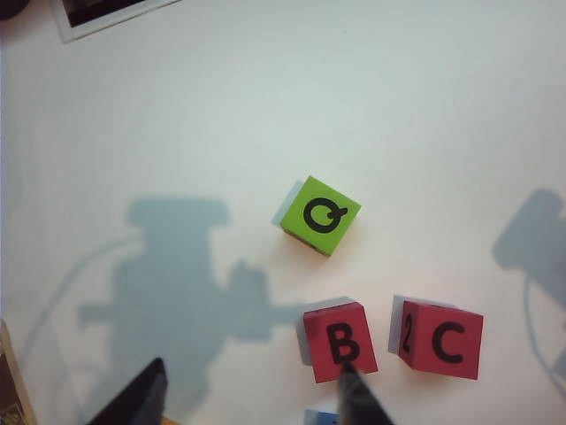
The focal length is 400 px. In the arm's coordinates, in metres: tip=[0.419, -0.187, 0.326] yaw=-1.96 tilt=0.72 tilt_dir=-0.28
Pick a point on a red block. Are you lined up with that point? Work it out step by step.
Red block: pixel (337, 329)
Spot straight below the gripper: (302, 320)
Gap right in the picture ≈ 0.029 m
Gap up in the picture ≈ -0.007 m
Picture right, in the arm's axes = (cos(yaw), sin(yaw)) = (cos(-1.96), sin(-1.96)) = (-0.379, -0.925)
Picture up, in the arm's axes = (-sin(yaw), cos(yaw)) = (0.925, -0.379)
Move = gap right × picture right + gap up × picture up = 0.029 × (-0.379, -0.925) + (-0.007) × (0.925, -0.379) = (-0.017, -0.024) m
New position = tip + move = (0.419, -0.187) + (-0.017, -0.024) = (0.402, -0.211) m
Distance to move = √((-0.017)² + (-0.024)²) = 0.029 m
Lined up (within 0.02 m)? 0.029 ≥ 0.02, so no
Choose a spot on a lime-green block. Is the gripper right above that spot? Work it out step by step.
Lime-green block: pixel (319, 216)
Spot straight below the gripper: (302, 320)
Gap right in the picture ≈ 0.014 m
Gap up in the picture ≈ 0.086 m
Picture right, in the arm's axes = (cos(yaw), sin(yaw)) = (cos(-1.96), sin(-1.96)) = (-0.379, -0.925)
Picture up, in the arm's axes = (-sin(yaw), cos(yaw)) = (0.925, -0.379)
Move = gap right × picture right + gap up × picture up = 0.014 × (-0.379, -0.925) + 0.086 × (0.925, -0.379) = (0.074, -0.046) m
New position = tip + move = (0.419, -0.187) + (0.074, -0.046) = (0.493, -0.233) m
Distance to move = √(0.074² + (-0.046)²) = 0.087 m
Lined up (within 0.02 m)? 0.087 ≥ 0.02, so no
